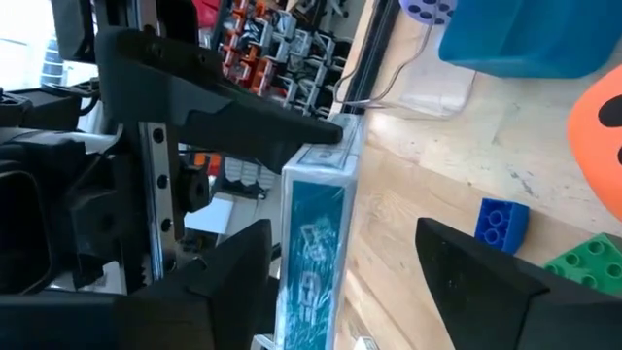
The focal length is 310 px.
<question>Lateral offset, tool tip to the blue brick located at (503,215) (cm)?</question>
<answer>Approximately 15.1 cm to the right.</answer>
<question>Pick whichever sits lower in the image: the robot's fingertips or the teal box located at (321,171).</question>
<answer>In the image, the robot's fingertips appear lower than the teal box located at (321,171).</answer>
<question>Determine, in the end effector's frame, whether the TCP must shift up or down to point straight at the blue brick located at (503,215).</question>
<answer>Go down.</answer>
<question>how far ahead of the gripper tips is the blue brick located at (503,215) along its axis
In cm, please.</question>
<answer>Approx. 14.0 cm.</answer>
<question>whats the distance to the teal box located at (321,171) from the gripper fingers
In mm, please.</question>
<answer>approx 37 mm</answer>
